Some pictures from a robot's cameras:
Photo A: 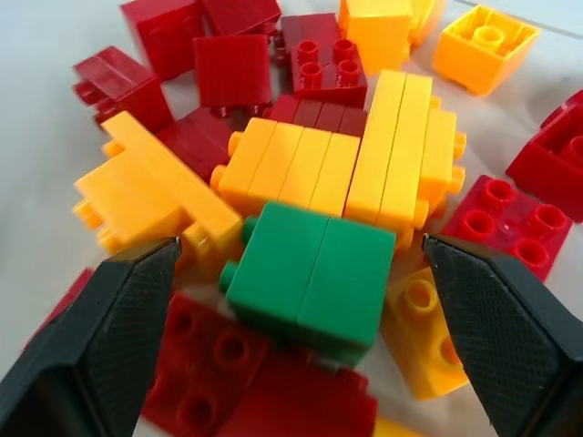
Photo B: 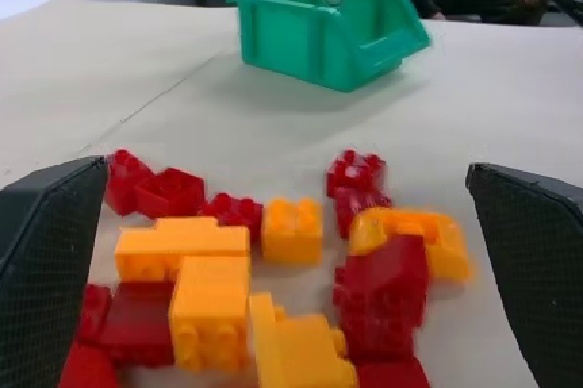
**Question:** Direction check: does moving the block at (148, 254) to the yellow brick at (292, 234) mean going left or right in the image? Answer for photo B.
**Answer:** right

